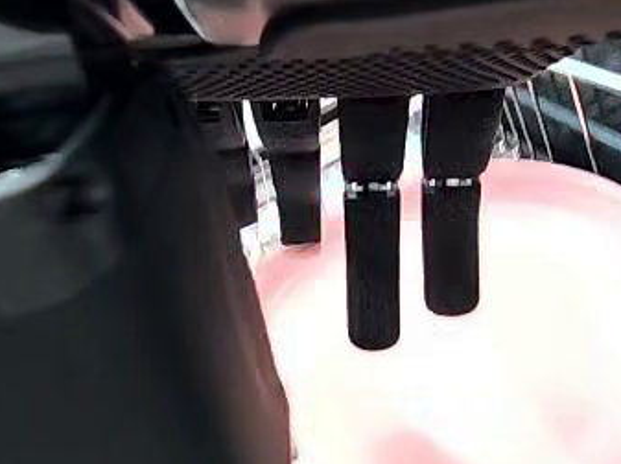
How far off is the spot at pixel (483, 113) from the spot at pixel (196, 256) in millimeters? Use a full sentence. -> As the crow flies, the spot at pixel (196, 256) to the spot at pixel (483, 113) is 85 mm.
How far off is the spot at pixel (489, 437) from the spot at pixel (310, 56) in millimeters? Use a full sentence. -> As the crow flies, the spot at pixel (310, 56) to the spot at pixel (489, 437) is 179 mm.
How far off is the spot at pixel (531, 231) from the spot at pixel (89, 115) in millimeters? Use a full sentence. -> As the crow flies, the spot at pixel (89, 115) to the spot at pixel (531, 231) is 230 mm.
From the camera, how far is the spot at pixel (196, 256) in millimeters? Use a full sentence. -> Looking through the camera, the spot at pixel (196, 256) is about 60 mm away.
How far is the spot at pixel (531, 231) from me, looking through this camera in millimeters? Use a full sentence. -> The spot at pixel (531, 231) lies at roughly 249 mm from the camera.
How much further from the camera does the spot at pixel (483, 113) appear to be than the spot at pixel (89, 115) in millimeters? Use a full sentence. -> In this image, the spot at pixel (483, 113) is behind the spot at pixel (89, 115) by roughly 70 mm.
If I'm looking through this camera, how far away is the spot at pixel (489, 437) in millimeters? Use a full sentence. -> By my estimate, the spot at pixel (489, 437) is 202 mm from the camera.
